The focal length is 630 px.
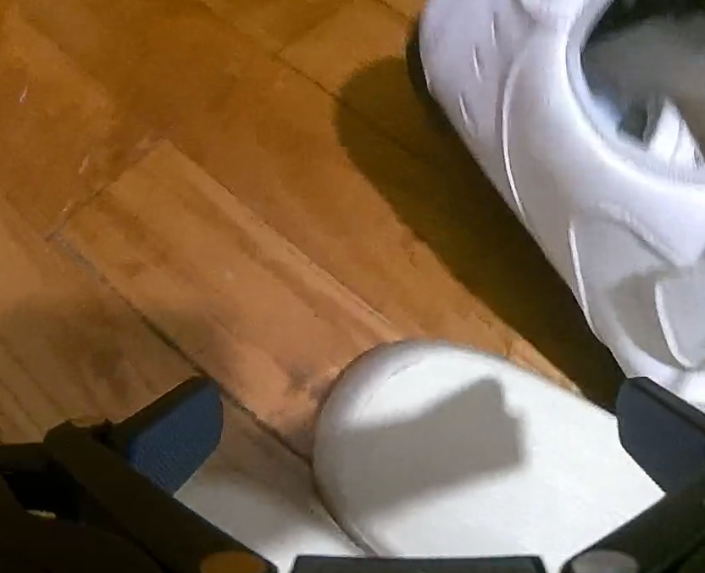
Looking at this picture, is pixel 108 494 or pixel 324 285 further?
pixel 324 285

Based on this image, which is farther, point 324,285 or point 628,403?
point 324,285

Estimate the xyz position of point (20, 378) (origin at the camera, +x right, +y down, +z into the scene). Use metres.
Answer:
(-0.122, 0.034, 0.209)

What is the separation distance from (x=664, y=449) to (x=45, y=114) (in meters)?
0.264

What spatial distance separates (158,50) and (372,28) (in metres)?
0.105

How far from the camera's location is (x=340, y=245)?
0.249 metres

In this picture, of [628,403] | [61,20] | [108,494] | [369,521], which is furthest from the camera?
[61,20]

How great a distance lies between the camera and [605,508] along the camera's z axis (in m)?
0.206

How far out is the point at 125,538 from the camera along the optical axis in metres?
0.073

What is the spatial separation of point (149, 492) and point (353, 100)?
0.744 feet

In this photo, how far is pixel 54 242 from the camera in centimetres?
23.2

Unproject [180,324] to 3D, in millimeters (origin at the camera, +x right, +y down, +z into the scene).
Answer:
(-63, 14, 227)

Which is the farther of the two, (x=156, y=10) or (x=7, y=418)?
(x=156, y=10)

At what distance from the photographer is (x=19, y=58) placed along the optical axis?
0.848 ft

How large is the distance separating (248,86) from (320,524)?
18.6 cm

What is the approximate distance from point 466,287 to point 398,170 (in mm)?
58

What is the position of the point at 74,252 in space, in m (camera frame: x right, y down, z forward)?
(-0.109, -0.012, 0.233)

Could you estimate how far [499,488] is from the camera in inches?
8.09

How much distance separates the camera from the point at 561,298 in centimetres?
25.2

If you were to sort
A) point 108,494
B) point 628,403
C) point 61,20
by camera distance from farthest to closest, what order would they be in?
1. point 61,20
2. point 628,403
3. point 108,494

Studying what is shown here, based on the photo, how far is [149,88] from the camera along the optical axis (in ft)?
0.868

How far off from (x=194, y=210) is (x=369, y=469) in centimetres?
12.0

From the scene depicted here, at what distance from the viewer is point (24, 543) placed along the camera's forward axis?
0.210 feet
